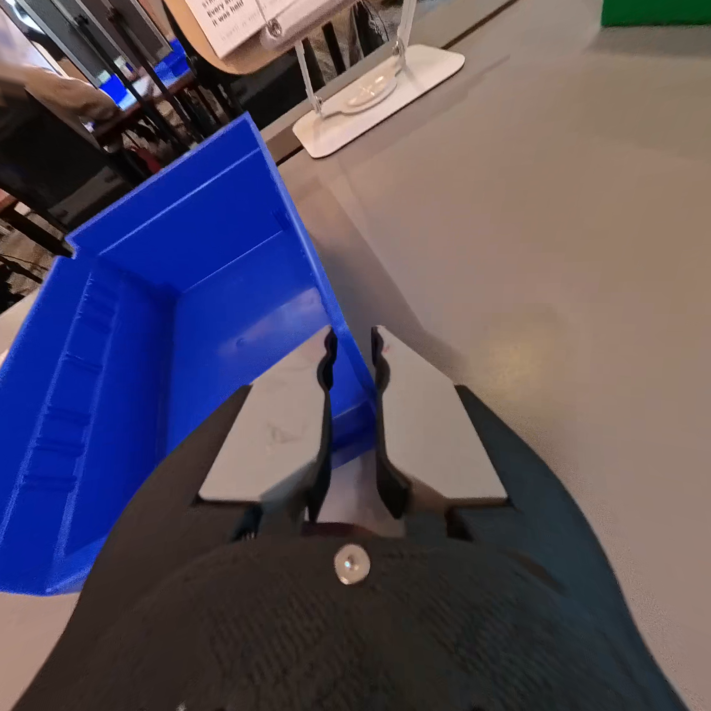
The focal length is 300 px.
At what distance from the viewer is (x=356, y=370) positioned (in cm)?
11.7

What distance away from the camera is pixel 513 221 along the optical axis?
0.735 feet

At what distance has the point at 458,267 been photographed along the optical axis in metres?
0.223

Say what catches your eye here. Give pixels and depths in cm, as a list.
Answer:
- blue bin (161,346): 30.6 cm

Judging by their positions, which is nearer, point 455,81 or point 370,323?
point 370,323

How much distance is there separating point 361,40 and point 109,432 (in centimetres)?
245.6

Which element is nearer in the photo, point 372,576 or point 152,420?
point 372,576

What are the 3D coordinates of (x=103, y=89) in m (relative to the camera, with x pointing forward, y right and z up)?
(1.627, -1.375, 1.449)

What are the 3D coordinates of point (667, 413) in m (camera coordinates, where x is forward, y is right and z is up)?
(0.136, 0.142, -0.026)

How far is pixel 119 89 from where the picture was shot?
1.689m

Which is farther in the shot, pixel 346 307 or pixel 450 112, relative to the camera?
pixel 450 112

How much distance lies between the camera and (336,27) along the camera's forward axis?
280.1 centimetres

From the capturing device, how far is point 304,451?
73mm

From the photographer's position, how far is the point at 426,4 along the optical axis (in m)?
2.714

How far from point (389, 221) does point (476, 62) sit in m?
0.273

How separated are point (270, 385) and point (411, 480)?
0.052 meters

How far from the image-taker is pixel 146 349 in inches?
11.33

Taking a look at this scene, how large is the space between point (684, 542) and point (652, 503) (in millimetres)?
15
